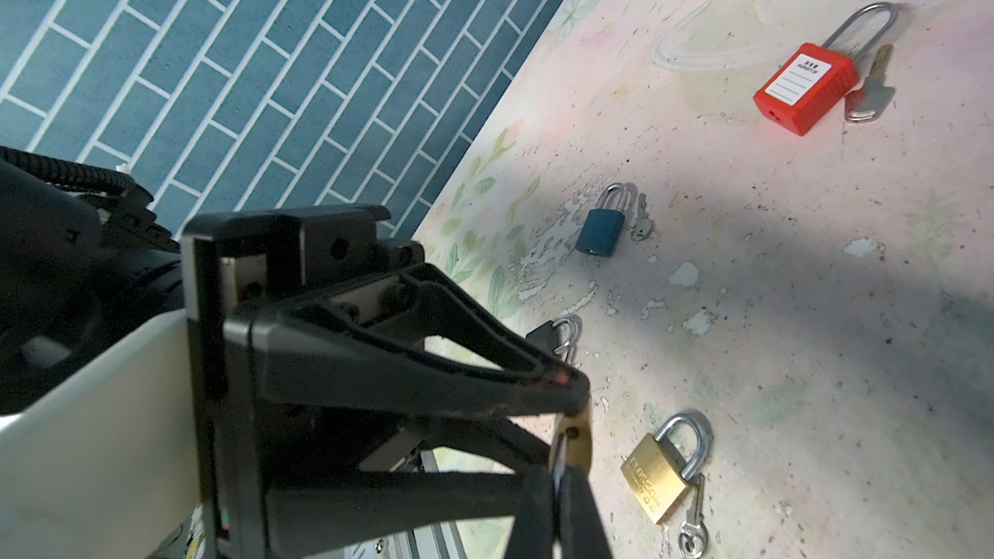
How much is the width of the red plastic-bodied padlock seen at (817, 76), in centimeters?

That'd be about 3.6 centimeters.

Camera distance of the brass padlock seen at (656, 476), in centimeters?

Estimated at 24.1 centimeters.

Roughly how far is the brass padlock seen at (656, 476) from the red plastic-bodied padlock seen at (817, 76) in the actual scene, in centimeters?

The distance is about 24.2 centimeters.

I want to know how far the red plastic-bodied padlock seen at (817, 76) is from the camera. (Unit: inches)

Depth: 10.7 inches.

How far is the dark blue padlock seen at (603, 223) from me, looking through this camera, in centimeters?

Roughly 36.4 centimeters.

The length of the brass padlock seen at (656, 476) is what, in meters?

It comes to about 0.056 meters.

